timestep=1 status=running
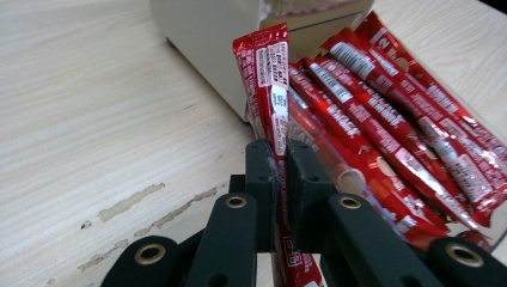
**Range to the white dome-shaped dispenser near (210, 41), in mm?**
191 mm

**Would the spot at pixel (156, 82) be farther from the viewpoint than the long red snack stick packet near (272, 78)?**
yes

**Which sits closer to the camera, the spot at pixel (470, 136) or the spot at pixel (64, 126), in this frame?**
the spot at pixel (470, 136)

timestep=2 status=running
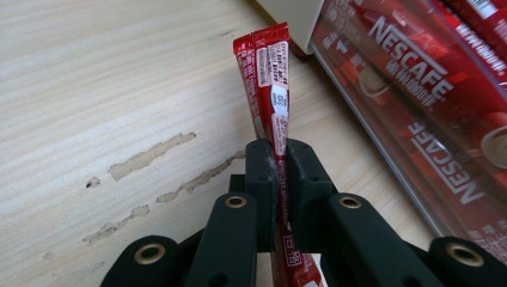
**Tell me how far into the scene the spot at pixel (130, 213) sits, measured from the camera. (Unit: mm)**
117 mm

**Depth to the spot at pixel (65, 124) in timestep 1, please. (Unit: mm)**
204 mm

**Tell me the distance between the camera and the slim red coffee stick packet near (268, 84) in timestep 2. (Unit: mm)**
100 mm

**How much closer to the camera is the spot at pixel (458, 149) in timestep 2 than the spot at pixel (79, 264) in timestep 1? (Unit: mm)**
54 mm

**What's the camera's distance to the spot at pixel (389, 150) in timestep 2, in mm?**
125 mm

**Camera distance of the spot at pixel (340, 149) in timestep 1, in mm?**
142 mm

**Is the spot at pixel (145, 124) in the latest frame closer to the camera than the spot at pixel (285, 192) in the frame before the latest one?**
no

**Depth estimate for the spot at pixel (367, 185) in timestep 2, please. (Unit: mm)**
136 mm

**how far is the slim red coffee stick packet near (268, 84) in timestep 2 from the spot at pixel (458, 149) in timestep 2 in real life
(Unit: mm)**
76 mm

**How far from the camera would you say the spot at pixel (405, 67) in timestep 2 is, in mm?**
101 mm

